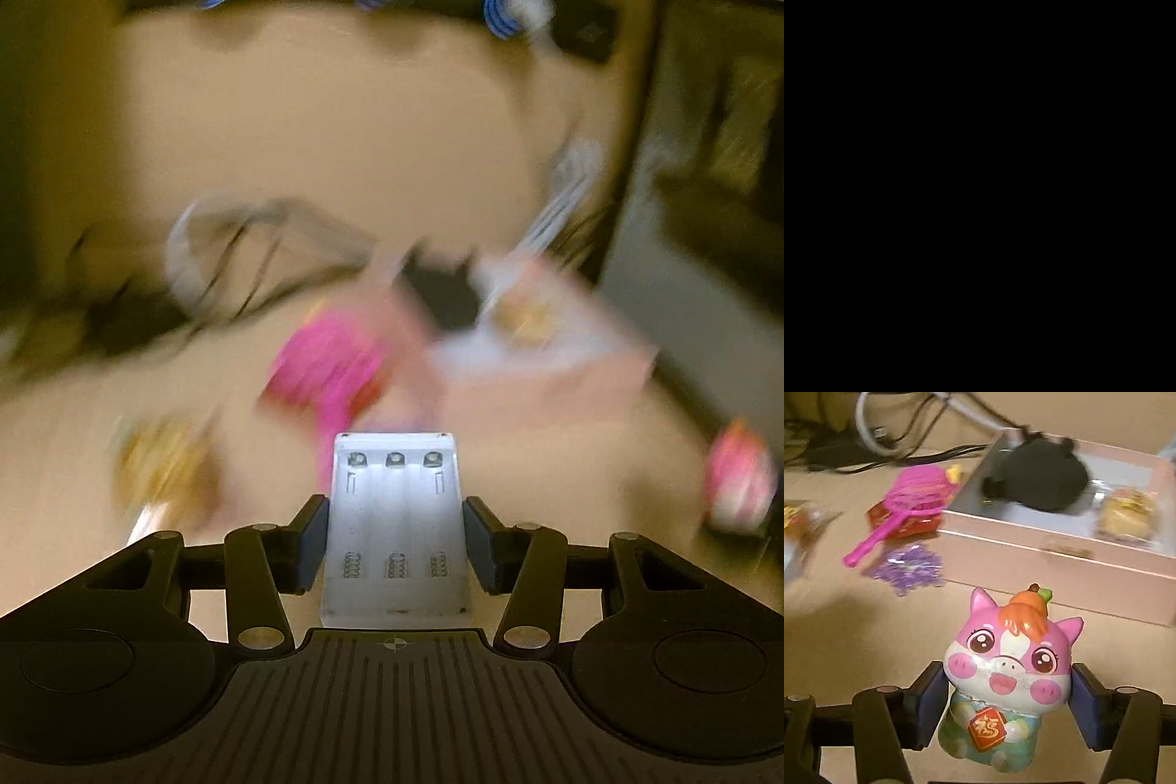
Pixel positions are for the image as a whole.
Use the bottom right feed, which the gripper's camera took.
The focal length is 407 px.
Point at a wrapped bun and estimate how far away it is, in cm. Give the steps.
Location: (1128, 511)
Opposite edges: (1102, 504), (1154, 526)
Size in the image = √((1154 − 1102)² + (526 − 504)²) = 56 px
Real size ≈ 5.6 cm
Distance = focal length × real size / size in the image = 407 × 5.6 / 56 = 40.7 cm
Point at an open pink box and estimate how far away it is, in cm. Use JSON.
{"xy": [1055, 562], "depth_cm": 29.9}
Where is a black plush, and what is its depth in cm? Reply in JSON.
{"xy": [1039, 476], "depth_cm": 38.8}
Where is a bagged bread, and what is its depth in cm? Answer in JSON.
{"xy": [784, 519], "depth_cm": 33.5}
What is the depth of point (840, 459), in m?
0.48
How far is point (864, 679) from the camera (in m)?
0.25
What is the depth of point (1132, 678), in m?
0.27
